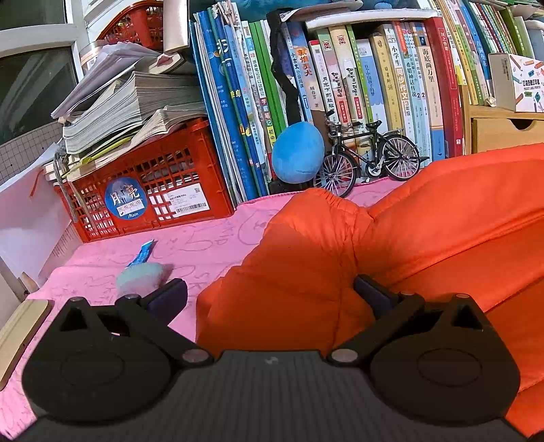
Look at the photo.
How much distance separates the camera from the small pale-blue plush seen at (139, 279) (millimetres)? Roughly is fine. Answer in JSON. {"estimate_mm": 227}
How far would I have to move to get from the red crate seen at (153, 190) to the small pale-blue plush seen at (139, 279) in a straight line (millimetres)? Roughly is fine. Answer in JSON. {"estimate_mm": 173}
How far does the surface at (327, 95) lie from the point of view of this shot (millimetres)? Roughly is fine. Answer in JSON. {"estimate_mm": 306}
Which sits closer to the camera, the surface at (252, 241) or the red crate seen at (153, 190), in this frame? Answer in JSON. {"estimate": "surface at (252, 241)"}
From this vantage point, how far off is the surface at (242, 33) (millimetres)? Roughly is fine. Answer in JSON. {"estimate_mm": 258}
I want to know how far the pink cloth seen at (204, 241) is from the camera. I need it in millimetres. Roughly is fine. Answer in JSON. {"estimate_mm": 302}
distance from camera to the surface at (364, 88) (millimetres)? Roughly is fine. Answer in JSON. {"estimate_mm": 300}
